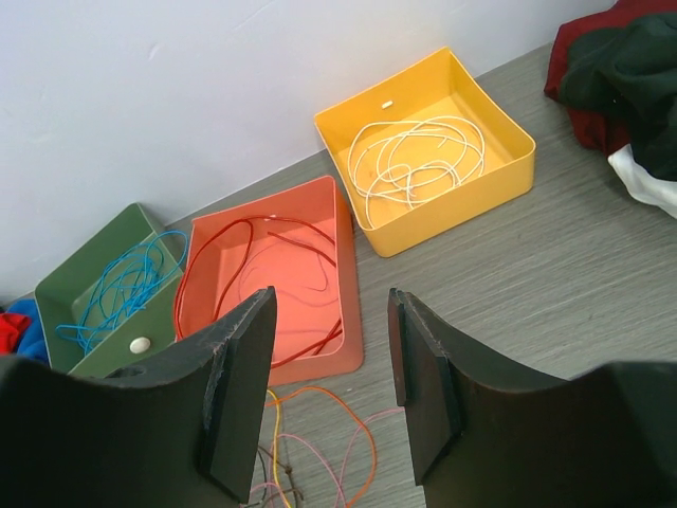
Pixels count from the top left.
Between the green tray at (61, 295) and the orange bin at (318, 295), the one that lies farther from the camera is the green tray.
